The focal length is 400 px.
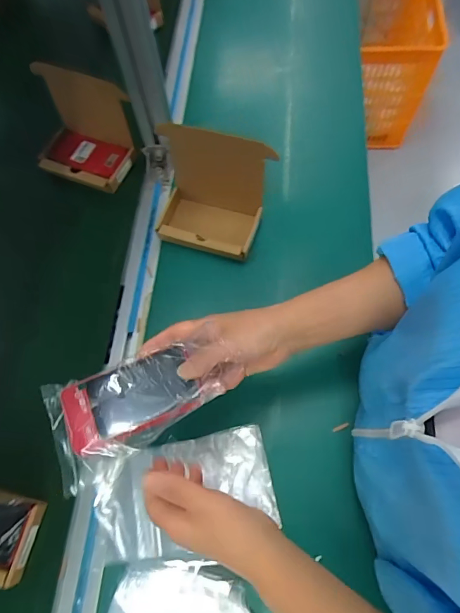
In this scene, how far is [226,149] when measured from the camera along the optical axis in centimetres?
49.7

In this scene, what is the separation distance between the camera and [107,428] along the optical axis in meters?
0.342

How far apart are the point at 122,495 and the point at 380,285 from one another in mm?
357

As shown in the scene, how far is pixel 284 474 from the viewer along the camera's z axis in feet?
1.461

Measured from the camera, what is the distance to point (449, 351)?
23.2 centimetres

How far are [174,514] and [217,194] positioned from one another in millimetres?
420

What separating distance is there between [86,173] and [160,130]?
0.176m

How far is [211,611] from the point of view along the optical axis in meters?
0.393

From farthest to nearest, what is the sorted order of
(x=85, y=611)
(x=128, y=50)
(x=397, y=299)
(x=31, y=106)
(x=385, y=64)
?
(x=385, y=64) → (x=31, y=106) → (x=128, y=50) → (x=85, y=611) → (x=397, y=299)

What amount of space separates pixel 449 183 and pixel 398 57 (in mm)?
830

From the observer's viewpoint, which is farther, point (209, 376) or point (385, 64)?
point (385, 64)

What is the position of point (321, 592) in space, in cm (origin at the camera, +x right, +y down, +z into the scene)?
(6.5, 20.1, 27.9)

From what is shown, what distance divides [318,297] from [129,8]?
37.7cm

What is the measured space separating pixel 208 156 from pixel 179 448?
365 mm

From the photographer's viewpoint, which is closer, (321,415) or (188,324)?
(188,324)

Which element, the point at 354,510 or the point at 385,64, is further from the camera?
the point at 385,64

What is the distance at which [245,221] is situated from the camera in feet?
1.933

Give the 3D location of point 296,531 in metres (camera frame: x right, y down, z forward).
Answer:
(0.071, 0.240, 0.421)

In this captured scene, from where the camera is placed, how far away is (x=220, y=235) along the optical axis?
614 millimetres

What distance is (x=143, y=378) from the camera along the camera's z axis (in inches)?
14.29

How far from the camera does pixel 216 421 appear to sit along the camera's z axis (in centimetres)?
46.8

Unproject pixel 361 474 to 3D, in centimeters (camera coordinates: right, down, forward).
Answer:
(11.9, 15.2, 35.8)

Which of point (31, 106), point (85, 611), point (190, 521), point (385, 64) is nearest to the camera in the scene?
point (190, 521)
